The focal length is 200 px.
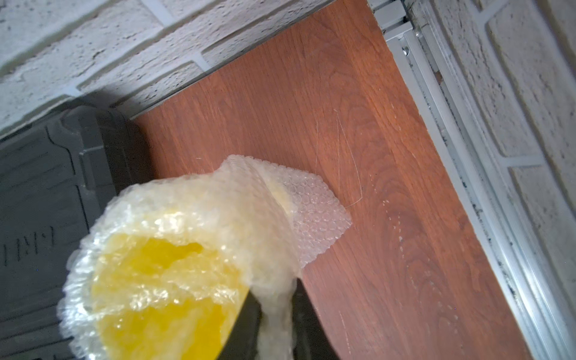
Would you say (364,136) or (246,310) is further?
(364,136)

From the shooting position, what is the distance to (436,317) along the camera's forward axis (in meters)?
0.23

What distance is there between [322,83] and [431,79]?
0.14 meters

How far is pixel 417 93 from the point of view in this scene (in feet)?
0.82

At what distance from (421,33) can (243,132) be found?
0.862 feet

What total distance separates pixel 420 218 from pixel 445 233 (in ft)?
0.10

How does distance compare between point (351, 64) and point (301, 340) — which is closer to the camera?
point (301, 340)

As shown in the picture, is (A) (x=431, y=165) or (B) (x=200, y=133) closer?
(A) (x=431, y=165)

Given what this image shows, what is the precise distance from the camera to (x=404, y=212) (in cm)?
23.2

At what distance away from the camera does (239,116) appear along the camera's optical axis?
26.5cm

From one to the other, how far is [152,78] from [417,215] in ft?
1.20

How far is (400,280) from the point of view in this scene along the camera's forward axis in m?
0.23

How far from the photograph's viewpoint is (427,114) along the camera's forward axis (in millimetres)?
250

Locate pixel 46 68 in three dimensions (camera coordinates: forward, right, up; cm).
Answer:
(20.3, -23.5, 10.2)

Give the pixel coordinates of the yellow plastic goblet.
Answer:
[162, 280]

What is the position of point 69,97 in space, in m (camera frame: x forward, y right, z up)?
(0.244, -0.254, 0.090)

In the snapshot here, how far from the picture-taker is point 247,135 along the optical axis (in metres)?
0.26

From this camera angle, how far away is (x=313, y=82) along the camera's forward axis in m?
0.25
